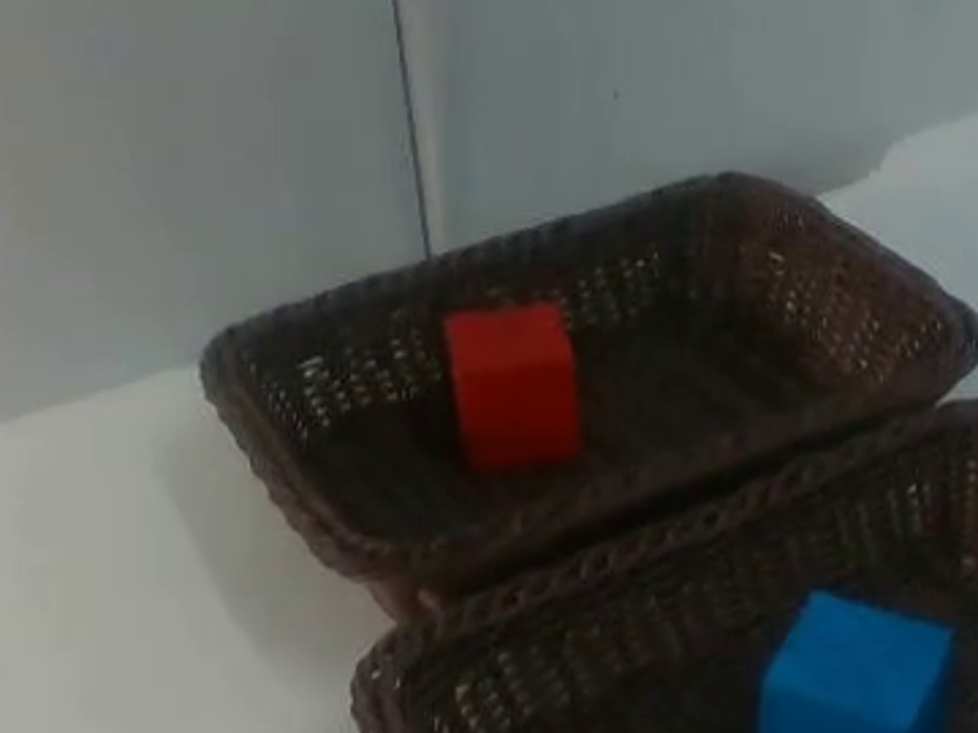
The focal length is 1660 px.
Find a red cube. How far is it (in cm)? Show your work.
Position in the image: (512, 359)
Opposite edges: (505, 311), (525, 461)
Size in pixels = sqrt((525 - 505)^2 + (461 - 311)^2) = 151 px
Actual size ≈ 6.4 cm
Depth = focal length * actual size / size in pixels = 1660 * 6.4 / 151 = 70.4 cm
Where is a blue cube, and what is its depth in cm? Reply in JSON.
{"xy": [848, 712], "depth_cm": 52.2}
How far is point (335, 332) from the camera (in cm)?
72.0
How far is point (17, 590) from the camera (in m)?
0.688
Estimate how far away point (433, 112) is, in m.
0.797
